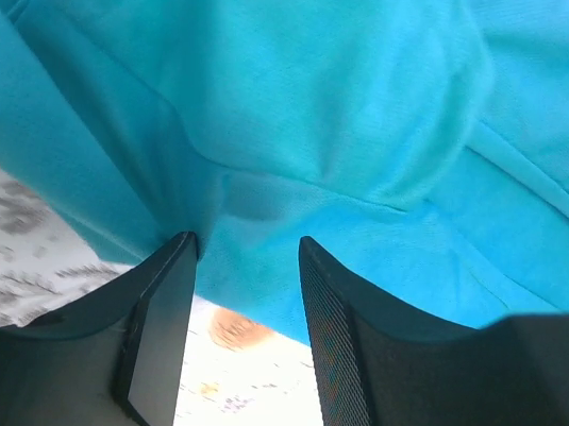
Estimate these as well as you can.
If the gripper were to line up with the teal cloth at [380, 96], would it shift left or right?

Going by the photo, right.

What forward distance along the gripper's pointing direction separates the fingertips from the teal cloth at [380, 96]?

Around 0.046 metres forward.

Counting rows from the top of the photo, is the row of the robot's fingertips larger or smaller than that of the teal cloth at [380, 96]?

The row number is larger for the robot's fingertips.

